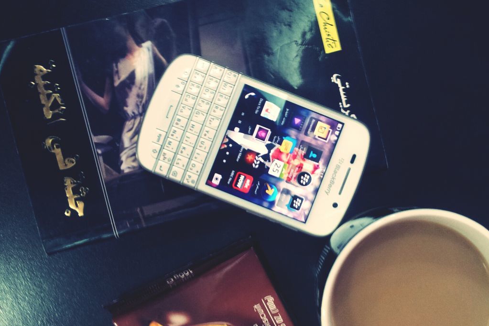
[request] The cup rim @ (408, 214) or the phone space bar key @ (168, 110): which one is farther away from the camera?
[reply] the phone space bar key
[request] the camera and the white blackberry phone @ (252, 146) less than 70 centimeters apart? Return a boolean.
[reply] true
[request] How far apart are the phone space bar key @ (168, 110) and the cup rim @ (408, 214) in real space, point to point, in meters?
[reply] 0.140 meters
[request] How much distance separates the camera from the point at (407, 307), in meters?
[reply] 0.243 meters
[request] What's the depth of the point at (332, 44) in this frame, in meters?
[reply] 0.279 meters
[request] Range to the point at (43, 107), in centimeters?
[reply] 27.1 centimeters
